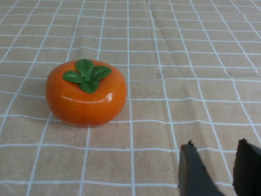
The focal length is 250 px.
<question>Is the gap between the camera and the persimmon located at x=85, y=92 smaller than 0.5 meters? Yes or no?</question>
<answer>Yes.</answer>
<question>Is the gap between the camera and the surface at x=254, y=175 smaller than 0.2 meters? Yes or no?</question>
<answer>Yes.</answer>
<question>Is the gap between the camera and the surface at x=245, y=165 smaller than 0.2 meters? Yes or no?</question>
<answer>Yes.</answer>
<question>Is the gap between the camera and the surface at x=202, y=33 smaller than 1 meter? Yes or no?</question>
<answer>Yes.</answer>
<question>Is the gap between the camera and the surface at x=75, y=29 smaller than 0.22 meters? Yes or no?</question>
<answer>No.</answer>
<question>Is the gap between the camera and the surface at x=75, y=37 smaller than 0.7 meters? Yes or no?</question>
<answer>Yes.</answer>
